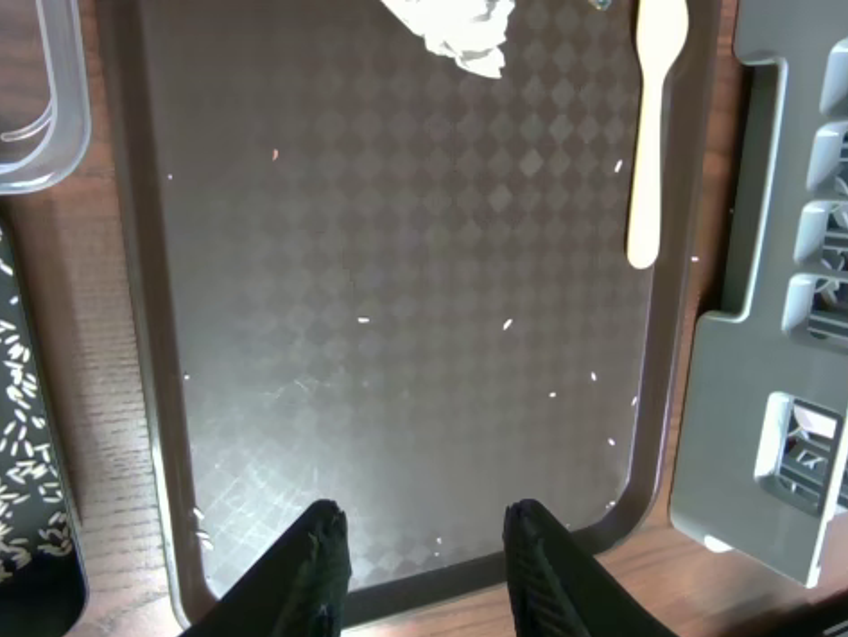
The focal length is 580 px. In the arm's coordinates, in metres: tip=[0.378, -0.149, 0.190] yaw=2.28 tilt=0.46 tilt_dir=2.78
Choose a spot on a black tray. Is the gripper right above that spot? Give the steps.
Black tray: at (373, 196)
Going straight down, the gripper lands at: (251, 302)
Error right in the picture ≈ 0.058 m
Error up in the picture ≈ 0.048 m
Picture right, in the arm's axes = (cos(yaw), sin(yaw)) = (cos(2.28), sin(2.28)) = (-0.651, 0.759)
Picture up, in the arm's axes = (-sin(yaw), cos(yaw)) = (-0.759, -0.651)
Move = error right × picture right + error up × picture up = 0.058 × (-0.651, 0.759) + 0.048 × (-0.759, -0.651) = (-0.074, 0.013) m
Target = tip + move = (0.378, -0.149) + (-0.074, 0.013) = (0.304, -0.136) m
Length of the move = √((-0.074)² + 0.013²) = 0.075 m
Lined up (within 0.02 m)? 0.075 ≥ 0.02, so no
